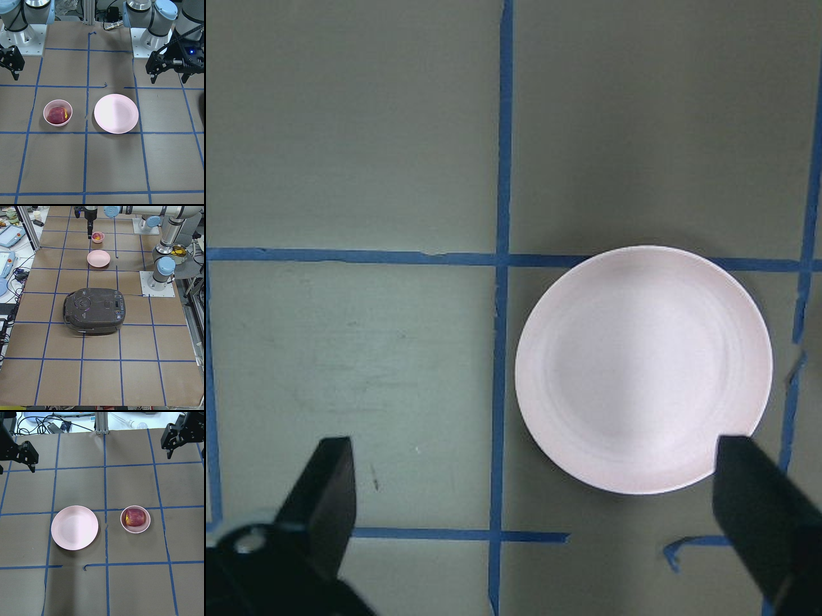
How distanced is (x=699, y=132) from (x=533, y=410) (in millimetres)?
247

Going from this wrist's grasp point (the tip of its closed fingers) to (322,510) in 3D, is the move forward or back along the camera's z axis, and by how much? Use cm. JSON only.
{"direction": "back", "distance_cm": 4.4}

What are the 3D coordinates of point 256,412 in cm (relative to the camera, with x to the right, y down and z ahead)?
(-21.2, 8.6, 48.6)

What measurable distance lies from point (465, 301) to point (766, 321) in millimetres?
239

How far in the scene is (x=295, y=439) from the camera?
0.49 meters

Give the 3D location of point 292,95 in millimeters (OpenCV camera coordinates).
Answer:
(-167, -160, 445)

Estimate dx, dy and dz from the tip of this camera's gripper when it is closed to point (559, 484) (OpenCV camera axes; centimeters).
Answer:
(3.3, 11.0, 34.5)

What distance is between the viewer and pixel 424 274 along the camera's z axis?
47.1 centimetres

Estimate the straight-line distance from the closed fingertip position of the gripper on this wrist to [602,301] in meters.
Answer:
0.32

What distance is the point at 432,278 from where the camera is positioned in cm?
47.2

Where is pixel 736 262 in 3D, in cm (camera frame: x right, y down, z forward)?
(17.4, -3.6, 47.7)

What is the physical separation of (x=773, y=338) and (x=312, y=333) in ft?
1.21

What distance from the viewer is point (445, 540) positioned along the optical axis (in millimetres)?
511

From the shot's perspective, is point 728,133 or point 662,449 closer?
point 728,133

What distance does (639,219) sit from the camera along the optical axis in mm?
470

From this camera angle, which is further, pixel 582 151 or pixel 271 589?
pixel 582 151

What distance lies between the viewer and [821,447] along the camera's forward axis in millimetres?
506

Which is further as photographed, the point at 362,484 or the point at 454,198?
the point at 362,484

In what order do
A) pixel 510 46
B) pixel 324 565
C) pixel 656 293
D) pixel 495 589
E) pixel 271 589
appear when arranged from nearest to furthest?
pixel 271 589
pixel 324 565
pixel 510 46
pixel 656 293
pixel 495 589

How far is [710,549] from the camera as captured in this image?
1.702ft

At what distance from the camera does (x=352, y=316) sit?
475mm

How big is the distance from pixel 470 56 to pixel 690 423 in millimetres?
333

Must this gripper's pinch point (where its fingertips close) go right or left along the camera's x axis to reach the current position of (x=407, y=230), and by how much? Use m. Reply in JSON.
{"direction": "left", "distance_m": 0.089}

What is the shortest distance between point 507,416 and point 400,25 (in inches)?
12.33

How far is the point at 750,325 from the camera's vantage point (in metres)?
0.46

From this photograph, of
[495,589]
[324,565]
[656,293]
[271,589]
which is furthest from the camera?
[495,589]

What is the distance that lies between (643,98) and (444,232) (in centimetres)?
18.2
